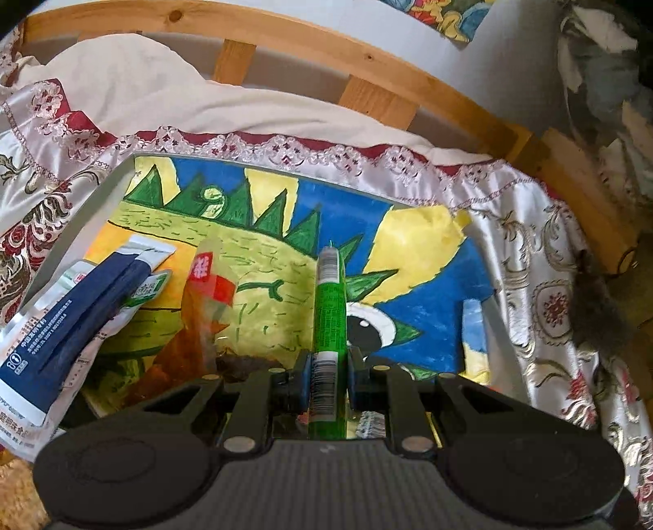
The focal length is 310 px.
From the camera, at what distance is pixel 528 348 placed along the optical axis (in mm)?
246

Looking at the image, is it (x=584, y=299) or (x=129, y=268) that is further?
(x=584, y=299)

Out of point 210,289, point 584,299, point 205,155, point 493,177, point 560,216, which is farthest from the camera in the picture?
point 493,177

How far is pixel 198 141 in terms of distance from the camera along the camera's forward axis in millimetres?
283

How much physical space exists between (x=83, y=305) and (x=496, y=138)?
604 millimetres

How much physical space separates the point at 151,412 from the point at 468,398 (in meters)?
0.090

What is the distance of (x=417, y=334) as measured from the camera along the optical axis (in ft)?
0.776

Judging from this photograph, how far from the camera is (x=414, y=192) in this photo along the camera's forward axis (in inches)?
13.04

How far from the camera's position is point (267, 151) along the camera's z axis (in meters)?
0.299

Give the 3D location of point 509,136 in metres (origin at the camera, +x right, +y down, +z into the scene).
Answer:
(0.330, -0.269, 0.436)

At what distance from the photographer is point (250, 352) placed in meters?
0.186

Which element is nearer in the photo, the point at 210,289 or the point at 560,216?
the point at 210,289

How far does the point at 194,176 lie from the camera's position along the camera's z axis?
26.0cm

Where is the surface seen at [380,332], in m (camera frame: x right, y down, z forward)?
(0.039, 0.037, 0.229)

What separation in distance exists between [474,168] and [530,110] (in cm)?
27.1

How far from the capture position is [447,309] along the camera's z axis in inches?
10.23

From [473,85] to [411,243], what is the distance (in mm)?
381

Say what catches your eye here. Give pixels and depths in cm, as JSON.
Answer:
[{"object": "painted tray", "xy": [412, 261], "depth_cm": 29.3}, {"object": "green snack stick", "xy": [329, 310], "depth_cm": 15.7}]
